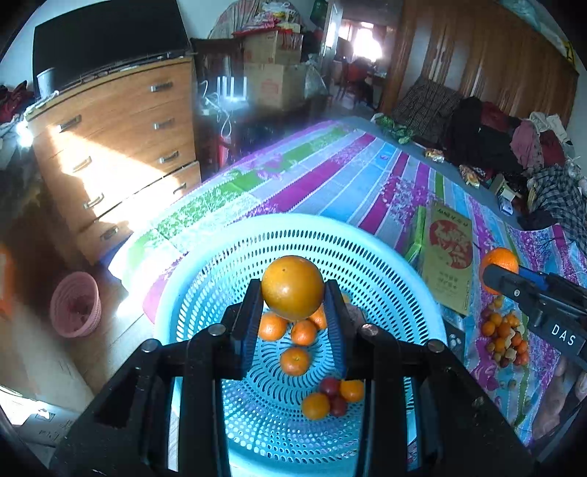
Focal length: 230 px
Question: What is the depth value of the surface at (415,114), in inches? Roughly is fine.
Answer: Close to 60 in.

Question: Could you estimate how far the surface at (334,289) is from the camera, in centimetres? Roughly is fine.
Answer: 11 cm from the camera.

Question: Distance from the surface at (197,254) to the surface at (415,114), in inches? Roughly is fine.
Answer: roughly 80 in

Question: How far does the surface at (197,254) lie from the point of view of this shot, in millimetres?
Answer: About 256 mm.

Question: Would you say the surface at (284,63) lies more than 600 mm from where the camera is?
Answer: yes

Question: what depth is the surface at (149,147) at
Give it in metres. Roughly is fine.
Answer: Around 0.82 m.

